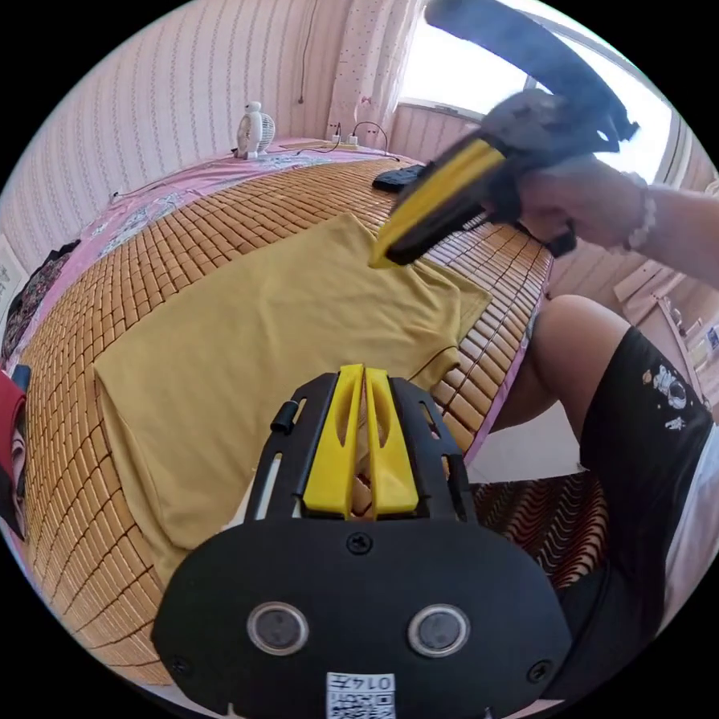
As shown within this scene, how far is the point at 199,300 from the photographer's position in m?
0.243

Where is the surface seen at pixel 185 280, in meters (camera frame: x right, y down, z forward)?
(-0.255, -0.116, 0.264)

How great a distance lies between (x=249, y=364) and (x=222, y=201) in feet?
1.740

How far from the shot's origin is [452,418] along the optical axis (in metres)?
0.191

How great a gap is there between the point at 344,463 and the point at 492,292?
345mm

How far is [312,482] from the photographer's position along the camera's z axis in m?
0.064

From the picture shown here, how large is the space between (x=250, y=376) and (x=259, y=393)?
0.80 inches

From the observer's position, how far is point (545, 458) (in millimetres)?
872

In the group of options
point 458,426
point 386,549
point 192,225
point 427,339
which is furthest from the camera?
point 192,225

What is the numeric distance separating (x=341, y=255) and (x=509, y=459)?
1129 mm

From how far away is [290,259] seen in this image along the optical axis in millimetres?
294

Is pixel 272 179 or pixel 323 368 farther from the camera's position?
pixel 272 179

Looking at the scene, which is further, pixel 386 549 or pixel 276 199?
pixel 276 199

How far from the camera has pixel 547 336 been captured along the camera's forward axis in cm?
29.0

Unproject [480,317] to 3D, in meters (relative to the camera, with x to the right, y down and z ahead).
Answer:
(0.157, -0.056, 0.269)

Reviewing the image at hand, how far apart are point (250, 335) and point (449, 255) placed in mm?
332

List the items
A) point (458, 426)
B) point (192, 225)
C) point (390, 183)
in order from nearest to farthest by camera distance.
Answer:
point (458, 426)
point (192, 225)
point (390, 183)

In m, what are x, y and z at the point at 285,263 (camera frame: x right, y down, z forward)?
(-0.102, -0.133, 0.288)

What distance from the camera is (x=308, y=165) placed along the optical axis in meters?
0.639

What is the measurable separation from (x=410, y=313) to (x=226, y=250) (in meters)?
0.306

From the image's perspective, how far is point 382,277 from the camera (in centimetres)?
28.4

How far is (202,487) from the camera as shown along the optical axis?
0.456 ft

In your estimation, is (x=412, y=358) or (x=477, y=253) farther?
(x=477, y=253)
